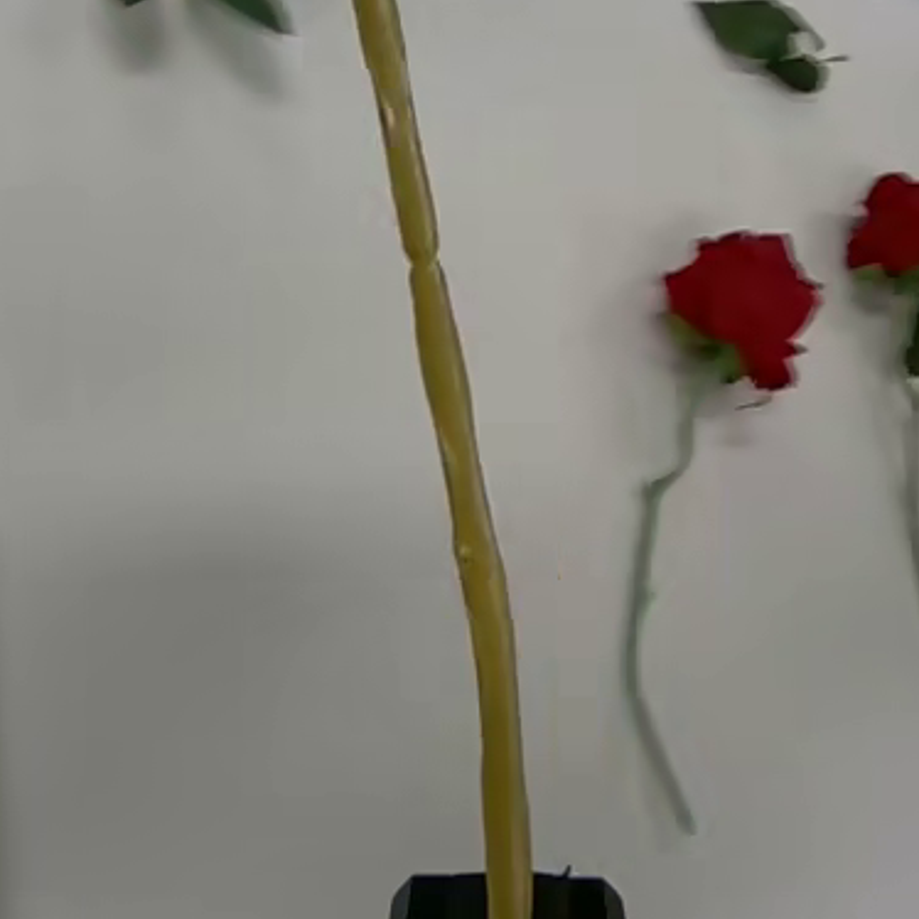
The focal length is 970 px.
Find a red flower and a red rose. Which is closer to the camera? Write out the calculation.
Red flower: at (758, 301), depth ≈ 49.4 cm
Red rose: at (898, 222), depth ≈ 60.7 cm
Compare the depths: 49.4 < 60.7
Answer: red flower
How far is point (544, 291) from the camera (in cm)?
50.3
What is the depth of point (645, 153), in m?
0.57
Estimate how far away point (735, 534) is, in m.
0.53
